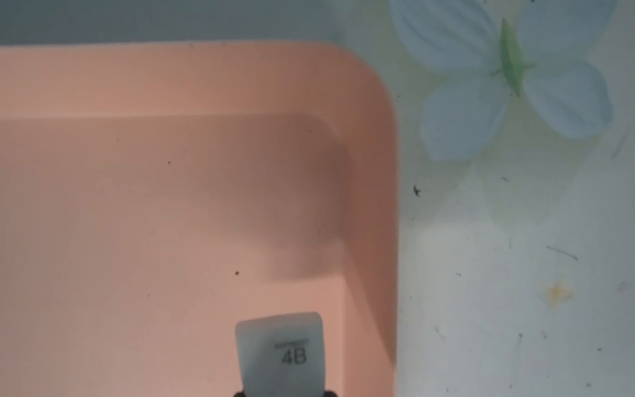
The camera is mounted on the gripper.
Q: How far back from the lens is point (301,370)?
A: 81 mm.
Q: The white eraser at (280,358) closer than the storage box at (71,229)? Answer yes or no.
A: Yes.
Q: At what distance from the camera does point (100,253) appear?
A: 127 mm.
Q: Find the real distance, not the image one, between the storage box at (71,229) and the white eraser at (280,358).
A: 113 mm.
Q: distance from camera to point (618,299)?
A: 171 mm.
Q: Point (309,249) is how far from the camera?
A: 145 mm.
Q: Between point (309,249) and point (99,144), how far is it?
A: 104 mm.
